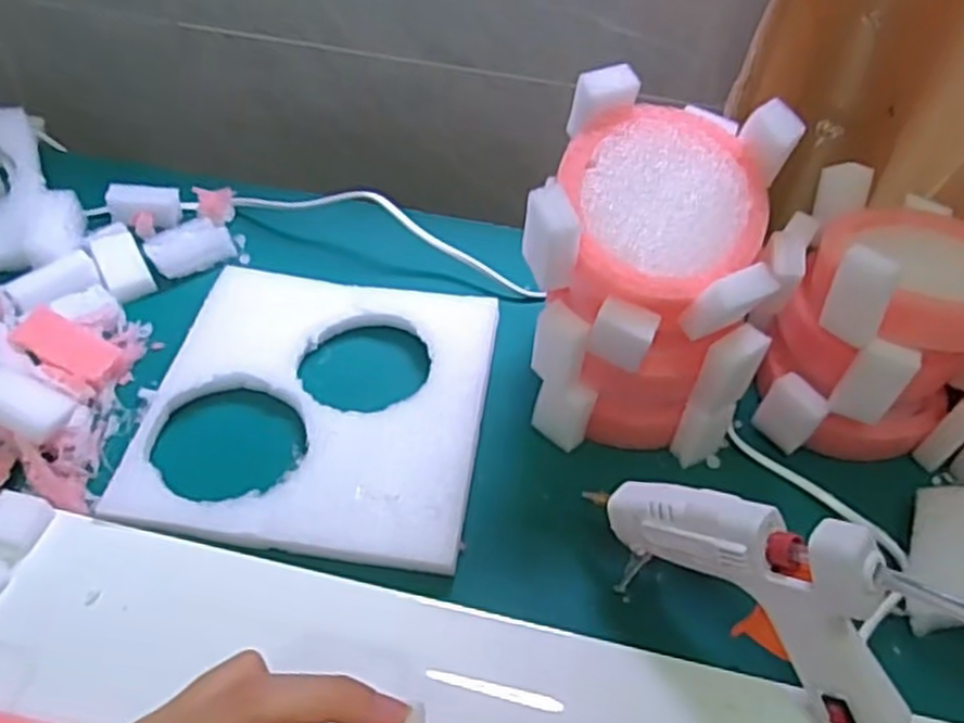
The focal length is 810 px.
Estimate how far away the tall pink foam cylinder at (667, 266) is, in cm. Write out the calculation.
Opposite edges: (623, 64), (623, 447)
Real size ≈ 19.5 cm
Size in pixels = 447 - 64 = 383 px
Depth = focal length × real size / size in pixels = 810 × 19.5 / 383 = 41.2 cm
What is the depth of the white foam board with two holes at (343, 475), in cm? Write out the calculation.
Opposite edges: (100, 497), (460, 548)
Real size ≈ 20.1 cm
Size in pixels = √((460 - 100)² + (548 - 497)²) = 364 px
Depth = focal length × real size / size in pixels = 810 × 20.1 / 364 = 44.7 cm
